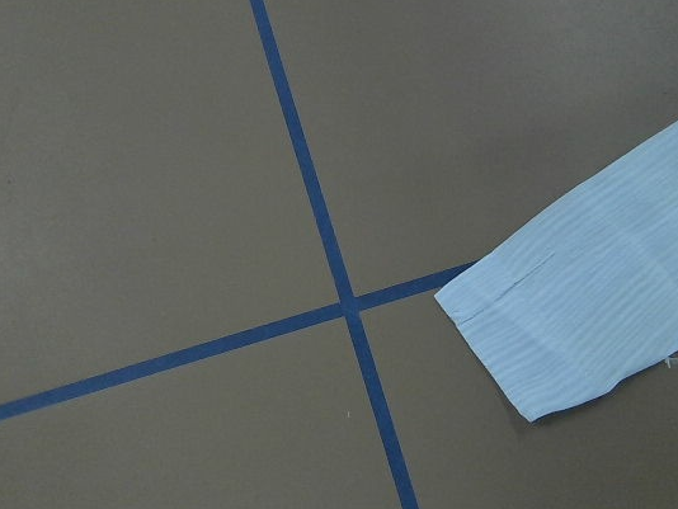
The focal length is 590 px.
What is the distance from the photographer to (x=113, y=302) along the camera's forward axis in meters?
0.400

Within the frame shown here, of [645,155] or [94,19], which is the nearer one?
[645,155]

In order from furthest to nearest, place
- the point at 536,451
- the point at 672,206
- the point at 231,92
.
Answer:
1. the point at 231,92
2. the point at 672,206
3. the point at 536,451

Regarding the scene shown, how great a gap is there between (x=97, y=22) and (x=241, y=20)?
0.362ft

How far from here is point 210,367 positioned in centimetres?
38.8

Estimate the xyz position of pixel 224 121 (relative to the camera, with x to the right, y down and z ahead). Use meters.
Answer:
(-0.082, -0.096, 0.425)

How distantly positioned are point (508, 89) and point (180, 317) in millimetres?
278

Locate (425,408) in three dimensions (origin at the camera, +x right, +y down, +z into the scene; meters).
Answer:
(0.055, 0.098, 0.375)

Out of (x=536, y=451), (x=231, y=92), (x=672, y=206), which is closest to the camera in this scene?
(x=536, y=451)

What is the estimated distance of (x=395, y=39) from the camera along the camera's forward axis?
0.432 m

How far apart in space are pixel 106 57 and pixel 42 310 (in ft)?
0.626

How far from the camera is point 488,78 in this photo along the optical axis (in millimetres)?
422

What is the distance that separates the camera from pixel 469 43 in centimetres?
42.8

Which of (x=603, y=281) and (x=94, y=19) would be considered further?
(x=94, y=19)

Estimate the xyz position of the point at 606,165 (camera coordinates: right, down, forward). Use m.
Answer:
(0.183, -0.061, 0.403)

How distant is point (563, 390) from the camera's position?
1.207 ft

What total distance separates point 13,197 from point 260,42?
0.210 meters

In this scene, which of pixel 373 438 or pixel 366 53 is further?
pixel 366 53

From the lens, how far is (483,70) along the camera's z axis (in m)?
0.423

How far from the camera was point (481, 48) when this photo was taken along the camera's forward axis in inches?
16.81

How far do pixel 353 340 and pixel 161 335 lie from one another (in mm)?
128

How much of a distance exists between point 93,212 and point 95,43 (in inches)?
5.20

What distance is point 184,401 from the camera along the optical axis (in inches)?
15.11
